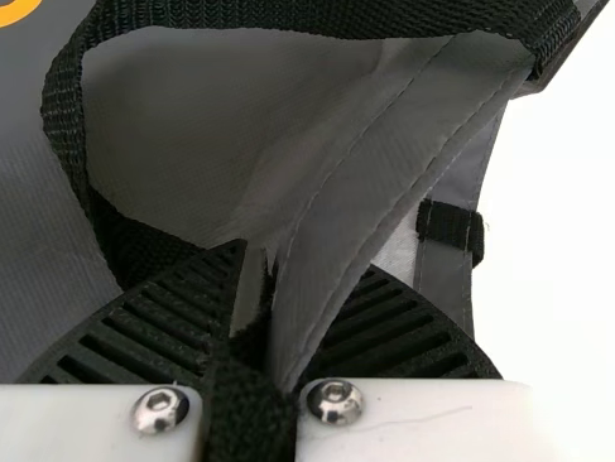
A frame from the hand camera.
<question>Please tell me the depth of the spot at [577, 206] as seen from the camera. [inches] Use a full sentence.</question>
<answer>The spot at [577, 206] sits 14.7in from the camera.</answer>
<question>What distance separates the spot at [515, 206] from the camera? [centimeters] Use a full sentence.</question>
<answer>The spot at [515, 206] is at a depth of 36.2cm.</answer>
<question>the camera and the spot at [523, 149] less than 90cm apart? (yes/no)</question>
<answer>yes</answer>
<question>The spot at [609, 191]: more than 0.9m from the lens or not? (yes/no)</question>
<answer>no</answer>
